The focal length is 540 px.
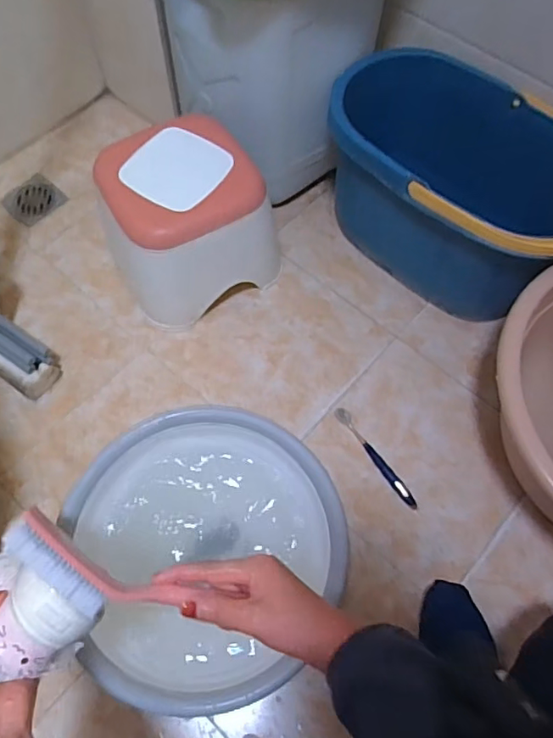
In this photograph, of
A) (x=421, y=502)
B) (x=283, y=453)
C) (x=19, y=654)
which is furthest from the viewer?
(x=421, y=502)

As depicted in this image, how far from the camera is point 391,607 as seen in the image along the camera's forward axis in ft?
2.346

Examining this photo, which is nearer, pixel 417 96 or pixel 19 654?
pixel 19 654

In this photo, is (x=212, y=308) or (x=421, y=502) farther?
(x=212, y=308)

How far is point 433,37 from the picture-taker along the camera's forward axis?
851 mm

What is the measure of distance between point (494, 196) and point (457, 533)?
1.615ft

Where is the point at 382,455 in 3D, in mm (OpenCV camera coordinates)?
(160, 130, 804)

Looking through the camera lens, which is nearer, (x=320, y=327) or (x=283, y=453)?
(x=283, y=453)

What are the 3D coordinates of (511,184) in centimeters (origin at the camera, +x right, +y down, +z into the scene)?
(34.3, -26.9, 78.1)

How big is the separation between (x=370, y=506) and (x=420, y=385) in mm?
213

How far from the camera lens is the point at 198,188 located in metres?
0.774

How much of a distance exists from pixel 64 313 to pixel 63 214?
0.713ft

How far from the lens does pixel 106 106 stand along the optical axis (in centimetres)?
112.4

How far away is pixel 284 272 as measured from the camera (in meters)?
0.945

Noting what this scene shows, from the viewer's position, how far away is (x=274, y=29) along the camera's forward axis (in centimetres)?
71.8

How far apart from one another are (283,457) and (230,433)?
0.255ft

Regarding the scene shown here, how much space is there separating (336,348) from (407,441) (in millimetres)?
189

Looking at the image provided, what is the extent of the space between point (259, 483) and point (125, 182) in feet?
1.538

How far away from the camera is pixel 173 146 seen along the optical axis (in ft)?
2.634

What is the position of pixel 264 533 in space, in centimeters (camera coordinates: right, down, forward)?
(-1.6, 21.7, 70.9)

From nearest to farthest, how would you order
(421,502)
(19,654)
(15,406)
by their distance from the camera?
(19,654)
(421,502)
(15,406)

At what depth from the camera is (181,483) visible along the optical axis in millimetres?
722

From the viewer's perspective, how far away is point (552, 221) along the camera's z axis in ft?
2.365
